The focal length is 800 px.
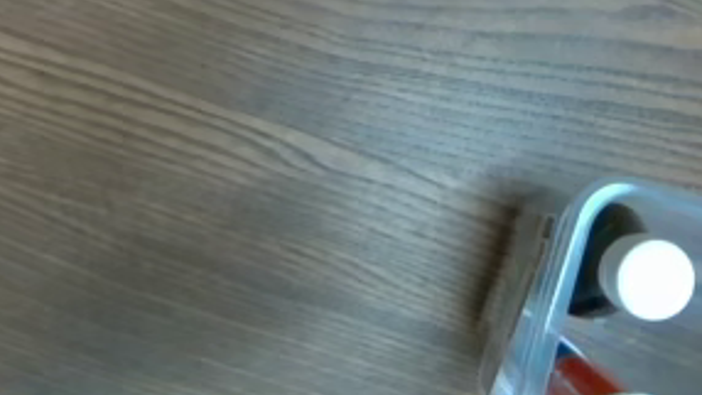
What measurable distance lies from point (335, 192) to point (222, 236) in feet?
0.192

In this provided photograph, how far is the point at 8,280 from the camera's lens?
380 mm

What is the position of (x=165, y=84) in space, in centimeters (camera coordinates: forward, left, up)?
(38.1, 8.9, 5.4)

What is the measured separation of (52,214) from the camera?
380 mm

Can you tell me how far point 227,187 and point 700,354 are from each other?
25.7 centimetres

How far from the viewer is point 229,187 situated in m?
0.387

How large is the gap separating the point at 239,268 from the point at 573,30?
0.205 m

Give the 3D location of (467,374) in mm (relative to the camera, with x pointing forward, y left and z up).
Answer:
(404, -58, -88)

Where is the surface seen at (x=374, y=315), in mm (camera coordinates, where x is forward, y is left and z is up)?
(397, -11, -57)

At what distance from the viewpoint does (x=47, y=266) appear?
38.2 centimetres

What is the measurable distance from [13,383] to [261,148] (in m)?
0.161

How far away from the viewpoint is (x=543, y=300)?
31.2 cm

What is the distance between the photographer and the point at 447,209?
1.305ft

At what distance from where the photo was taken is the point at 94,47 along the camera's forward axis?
0.377 meters

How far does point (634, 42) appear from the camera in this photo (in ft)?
1.317

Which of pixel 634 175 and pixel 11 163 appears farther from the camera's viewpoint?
pixel 634 175

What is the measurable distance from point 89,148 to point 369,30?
14.6 centimetres

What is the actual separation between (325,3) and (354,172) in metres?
0.084

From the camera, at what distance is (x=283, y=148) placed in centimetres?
38.8
